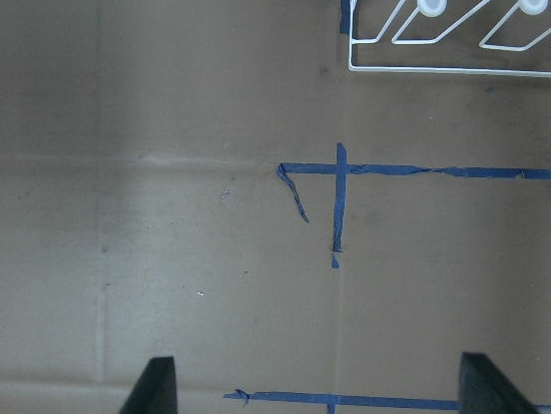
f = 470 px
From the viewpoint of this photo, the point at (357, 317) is 19.0 in away.
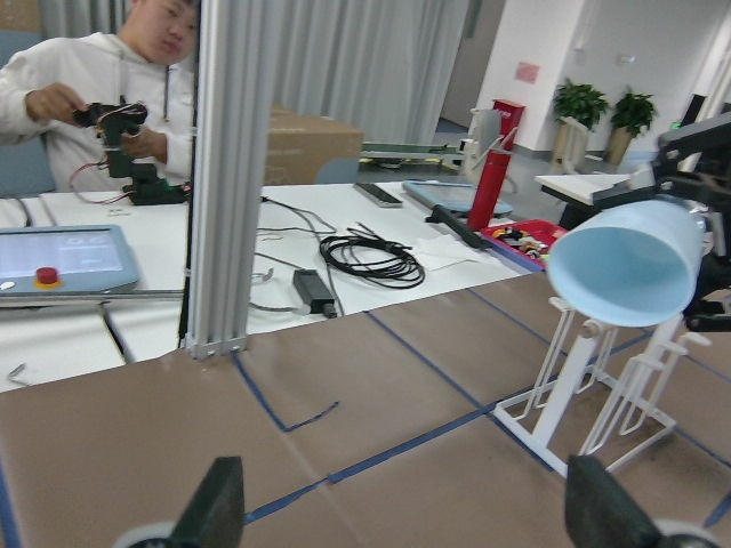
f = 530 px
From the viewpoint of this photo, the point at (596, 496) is 5.0 in away.
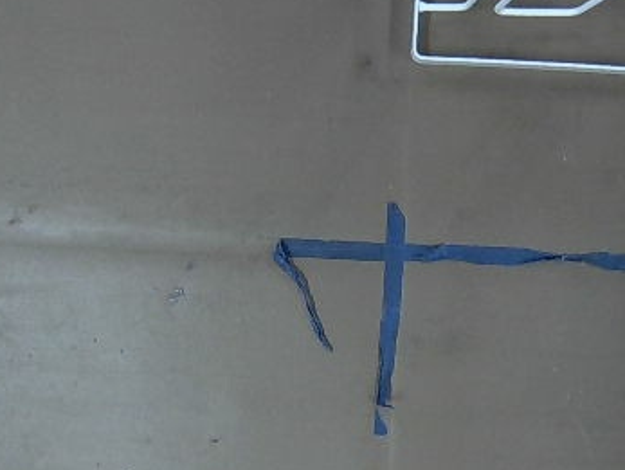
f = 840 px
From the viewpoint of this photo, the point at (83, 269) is 18.1 in away.
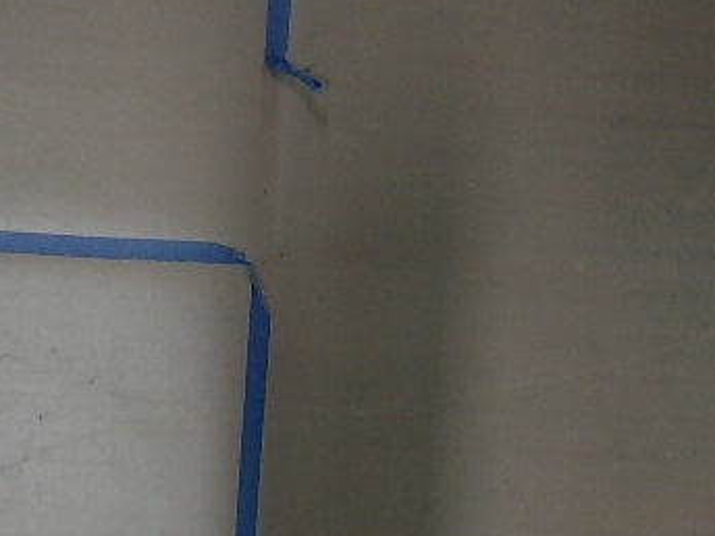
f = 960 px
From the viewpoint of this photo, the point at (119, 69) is 16.8 in away.
